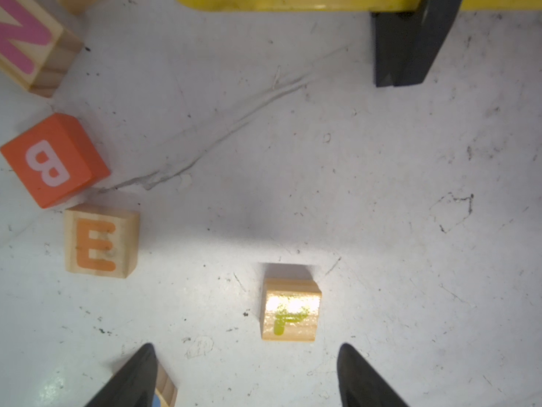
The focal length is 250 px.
Q1. Along the tool's pointing axis, how far past the tip is the block at 53,158? In cm, please.
A1. 4.6

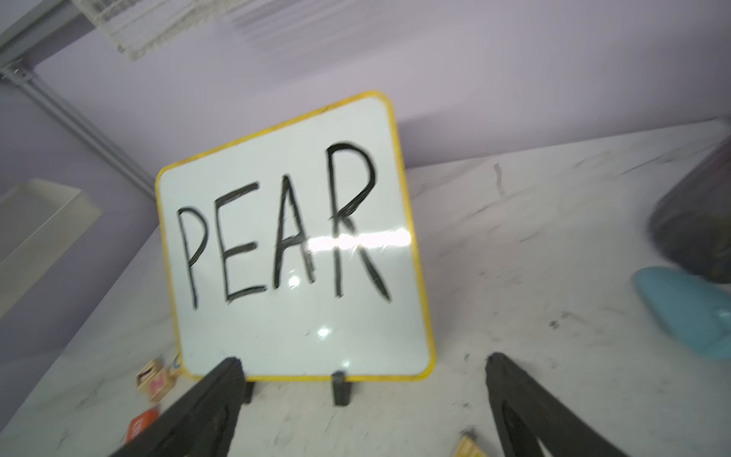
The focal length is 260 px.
Q2. Along the tool's pointing axis, how far past the tip is the whiteboard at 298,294? In cm, please.
A2. 17.0

